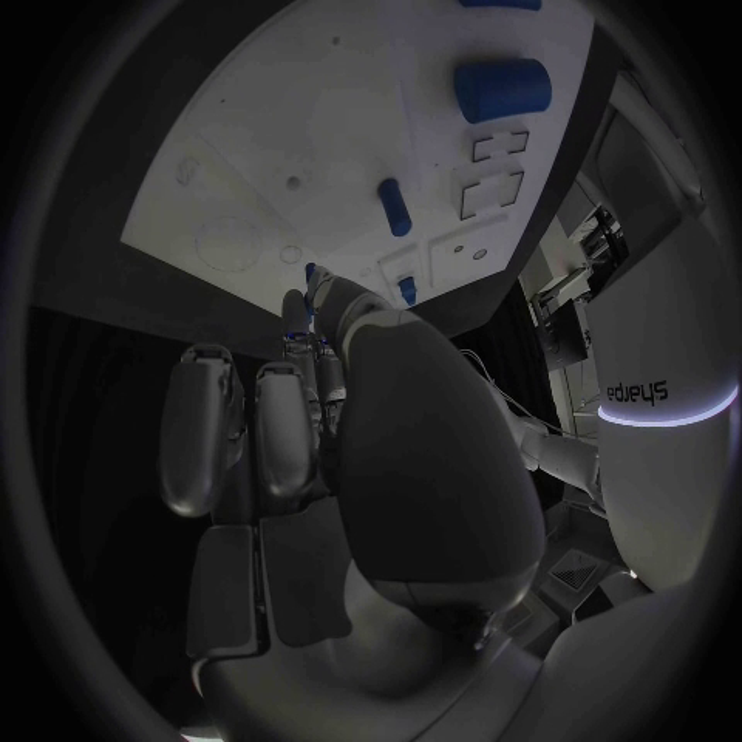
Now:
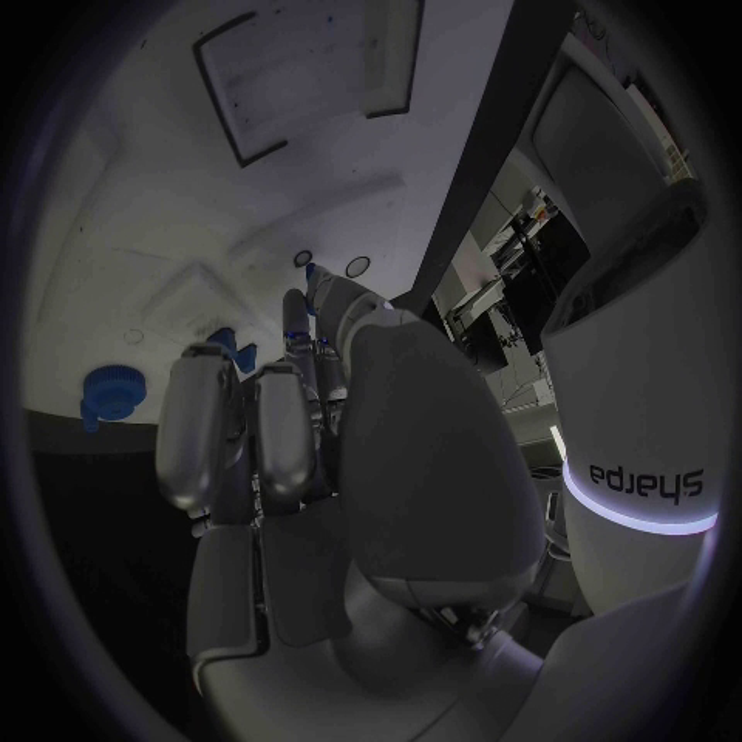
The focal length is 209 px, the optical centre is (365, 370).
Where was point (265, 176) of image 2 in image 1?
[455, 211]
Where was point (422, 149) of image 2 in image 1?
[517, 199]
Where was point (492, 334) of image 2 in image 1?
[575, 324]
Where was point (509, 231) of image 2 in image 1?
[593, 221]
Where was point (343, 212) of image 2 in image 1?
[480, 227]
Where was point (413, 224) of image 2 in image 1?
[510, 231]
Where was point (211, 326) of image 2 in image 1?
[405, 271]
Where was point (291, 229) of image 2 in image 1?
[458, 233]
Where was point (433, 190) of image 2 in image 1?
[522, 215]
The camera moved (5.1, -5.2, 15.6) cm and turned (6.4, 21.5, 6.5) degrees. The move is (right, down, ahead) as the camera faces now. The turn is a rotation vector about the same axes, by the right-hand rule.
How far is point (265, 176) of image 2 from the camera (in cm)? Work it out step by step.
In image 1: (455, 211)
Lens distortion: too large to triangulate
Estimated depth ≈ 7.4 cm
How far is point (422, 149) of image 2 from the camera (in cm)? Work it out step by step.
In image 1: (517, 199)
Lens distortion: too large to triangulate
Estimated depth ≈ 9.4 cm
